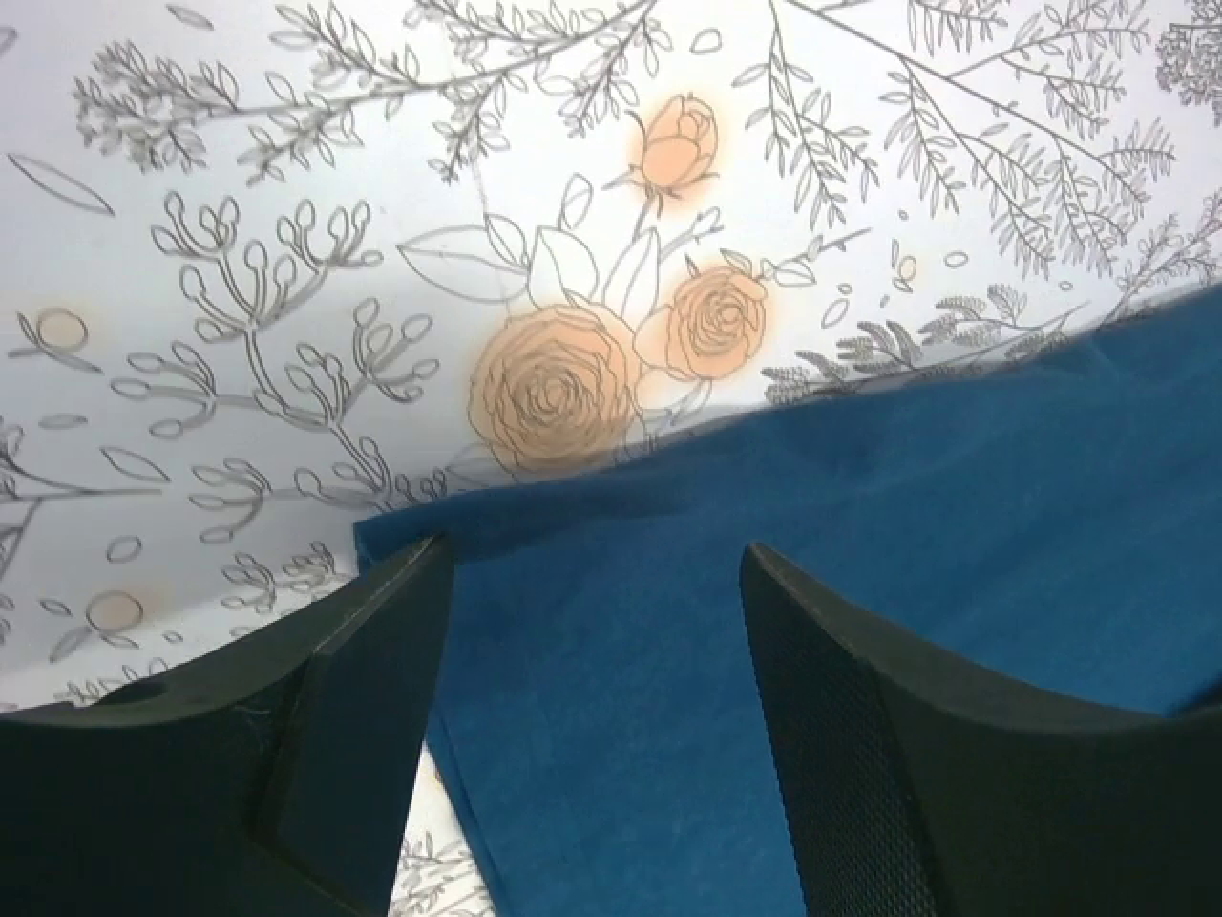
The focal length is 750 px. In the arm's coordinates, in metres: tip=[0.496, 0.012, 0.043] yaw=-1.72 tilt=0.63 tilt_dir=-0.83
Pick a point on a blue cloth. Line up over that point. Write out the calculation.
Blue cloth: pixel (1024, 514)
Spot straight below the gripper: (547, 508)
Error right in the image ~ 0.169 m
Error up in the image ~ -0.036 m
Image right, in the arm's axes = (cos(yaw), sin(yaw)) = (cos(-1.72), sin(-1.72)) = (-0.149, -0.989)
Image up, in the arm's axes = (-sin(yaw), cos(yaw)) = (0.989, -0.149)
Move = error right * image right + error up * image up = 0.169 * (-0.149, -0.989) + (-0.036) * (0.989, -0.149) = (-0.061, -0.162) m
Target = tip + move = (0.496, 0.012) + (-0.061, -0.162) = (0.435, -0.150) m
Length of the move = sqrt((-0.061)**2 + (-0.162)**2) = 0.173 m
Lined up before the move (within 0.02 m)? 0.173 >= 0.02, so no
